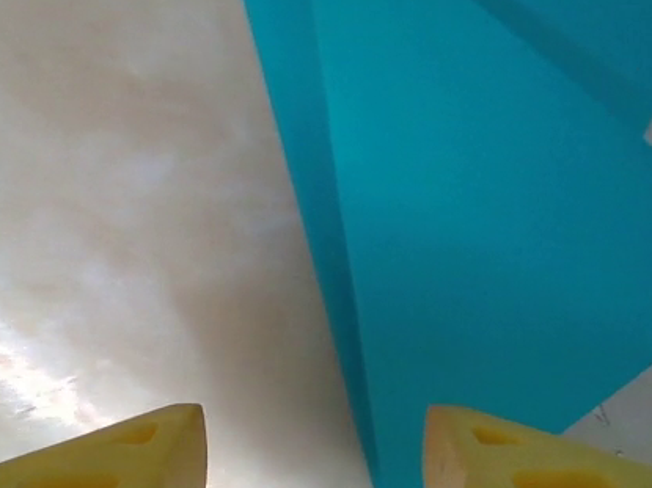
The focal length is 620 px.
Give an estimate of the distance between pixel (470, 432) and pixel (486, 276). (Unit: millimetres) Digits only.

61

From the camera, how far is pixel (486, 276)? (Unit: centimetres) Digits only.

14

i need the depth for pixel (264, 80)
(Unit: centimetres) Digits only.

14

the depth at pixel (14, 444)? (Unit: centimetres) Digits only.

14

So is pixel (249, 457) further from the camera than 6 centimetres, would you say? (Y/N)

Y

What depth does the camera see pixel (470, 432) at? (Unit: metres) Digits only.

0.08

